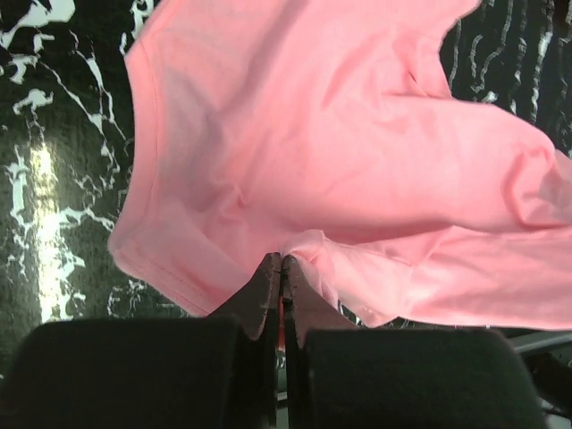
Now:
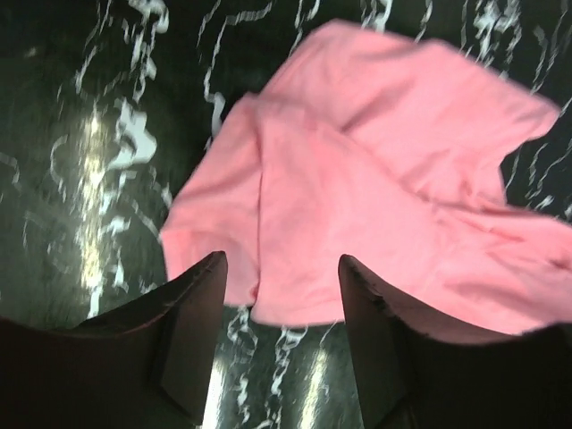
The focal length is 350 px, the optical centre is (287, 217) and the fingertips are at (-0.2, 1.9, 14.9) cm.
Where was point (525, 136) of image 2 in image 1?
[459, 9]
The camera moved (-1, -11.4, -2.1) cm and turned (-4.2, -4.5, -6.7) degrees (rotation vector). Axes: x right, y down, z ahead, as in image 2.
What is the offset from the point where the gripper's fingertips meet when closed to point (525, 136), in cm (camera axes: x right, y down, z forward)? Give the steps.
Same point in image 1: (459, 9)
Lens distortion: small
Corrected for the turn = (459, 9) rotated by (4.2, 4.5, 6.7) degrees = (531, -13)
Disparity in y = -13 - 136 = -149 px
Pixels from centre = -13 - 217 = -230 px
Depth = (focal length · move down - pixels from centre · move ahead) / disparity = (350 · (-11.4) - (-230) · (-2.1)) / (-149) = (-3990 - 483) / (-149) = -4473 / (-149) = 30.0 cm
Right of the camera ≈ 20.7 cm
Down from the camera ≈ -7.1 cm
Offset = (right, down, depth) - fingertips = (20.7, -7.1, 30.0) - (-0.2, 1.9, 14.9) = (20.9, -9.0, 15.1) cm
If I closed now, would that point be between the fingertips? no
